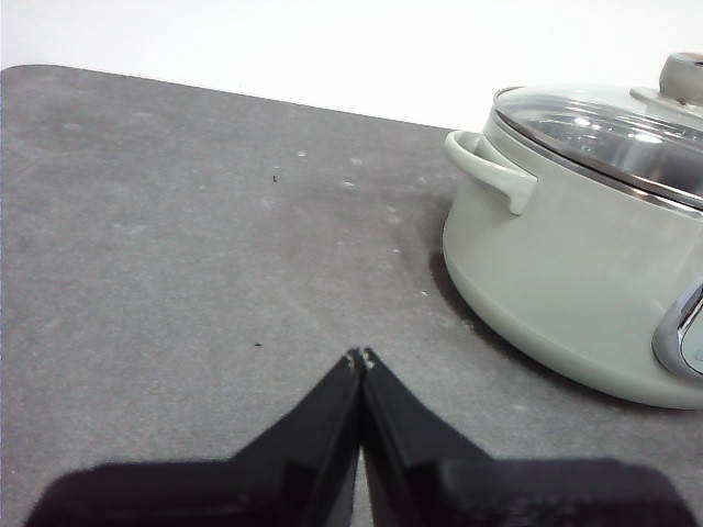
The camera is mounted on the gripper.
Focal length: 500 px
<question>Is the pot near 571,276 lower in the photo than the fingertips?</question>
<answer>No.</answer>
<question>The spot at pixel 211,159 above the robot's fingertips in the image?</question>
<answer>Yes.</answer>
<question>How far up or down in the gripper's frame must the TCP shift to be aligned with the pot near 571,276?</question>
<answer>Down 3 cm.</answer>
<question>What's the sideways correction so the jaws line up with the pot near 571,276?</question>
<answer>Right 12 cm.</answer>
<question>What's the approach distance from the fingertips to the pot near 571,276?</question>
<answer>15 cm.</answer>
